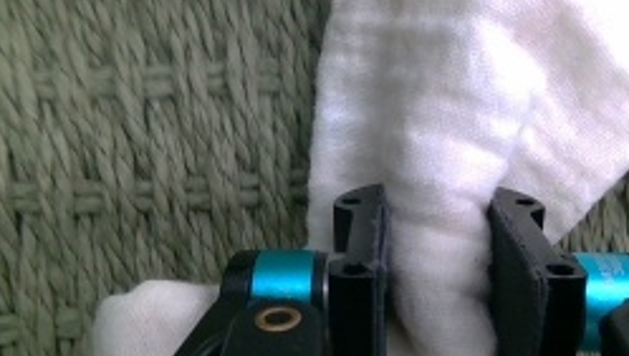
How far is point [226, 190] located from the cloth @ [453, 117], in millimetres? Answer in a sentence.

distance from point [226, 190] to the cloth @ [453, 117] is roughly 47 mm

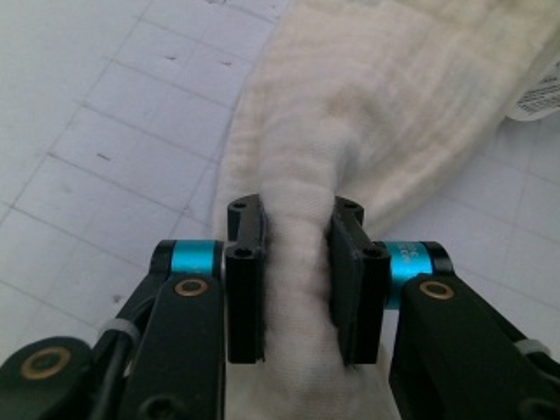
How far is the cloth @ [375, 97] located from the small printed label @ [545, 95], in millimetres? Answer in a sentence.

distance from the cloth @ [375, 97] to the small printed label @ [545, 95] is roughly 67 mm

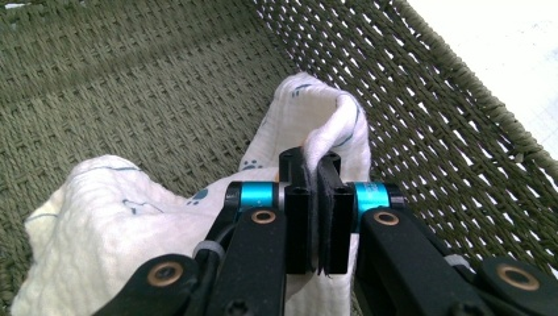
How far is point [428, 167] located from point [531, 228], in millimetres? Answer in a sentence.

distance from point [428, 167] to point [531, 228] is roughly 61 mm

